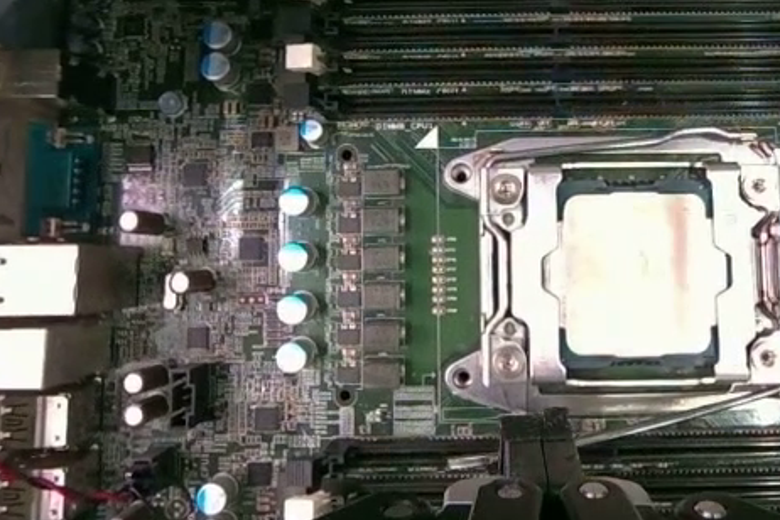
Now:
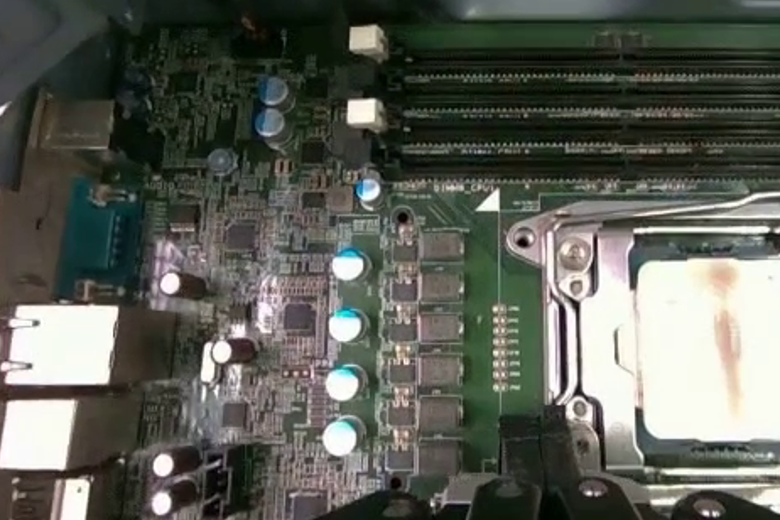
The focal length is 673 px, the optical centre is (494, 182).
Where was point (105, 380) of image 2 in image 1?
[71, 311]
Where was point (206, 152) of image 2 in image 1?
[157, 95]
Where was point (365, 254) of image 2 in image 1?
[311, 190]
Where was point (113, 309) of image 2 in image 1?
[74, 248]
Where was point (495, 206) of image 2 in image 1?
[434, 144]
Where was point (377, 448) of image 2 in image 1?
[327, 365]
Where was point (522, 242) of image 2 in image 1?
[459, 177]
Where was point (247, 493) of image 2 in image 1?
[212, 406]
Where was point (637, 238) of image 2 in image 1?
[565, 173]
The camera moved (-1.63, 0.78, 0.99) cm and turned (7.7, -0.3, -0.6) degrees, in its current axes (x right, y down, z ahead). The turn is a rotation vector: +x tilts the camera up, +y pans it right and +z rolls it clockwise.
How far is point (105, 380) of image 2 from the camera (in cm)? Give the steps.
Same point in image 1: (71, 311)
Lens distortion: small
Corrected for the turn = (71, 311) rotated by (-7.7, 0.3, 0.6) degrees = (59, 403)
Disparity in x = 59 - 105 = -46 px
Pixels from centre = 59 - 494 = -435 px
Depth = (focal length · move right - pixels from centre · move ahead) / disparity = (673 · (-1.63) - (-435) · 0.99) / (-46) = (-1096.99 - (-430.65)) / (-46) = -666.34 / (-46) = 14.5 cm
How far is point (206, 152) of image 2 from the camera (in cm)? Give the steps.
Same point in image 1: (157, 95)
Lens distortion: small
Corrected for the turn = (157, 95) rotated by (-7.7, 0.3, 0.6) degrees = (165, 183)
Disparity in x = 165 - 206 = -41 px
Pixels from centre = 165 - 494 = -329 px
Depth = (focal length · move right - pixels from centre · move ahead) / disparity = (673 · (-1.63) - (-329) · 0.99) / (-41) = (-1096.99 - (-325.71)) / (-41) = -771.28 / (-41) = 18.8 cm
